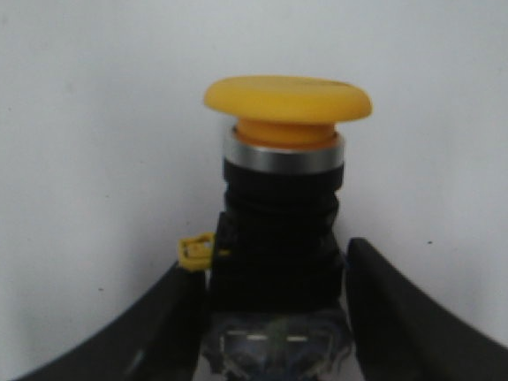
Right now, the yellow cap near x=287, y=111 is 2 in from the gripper tips.
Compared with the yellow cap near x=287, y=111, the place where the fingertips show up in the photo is lower.
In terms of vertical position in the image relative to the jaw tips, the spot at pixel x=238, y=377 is further down.
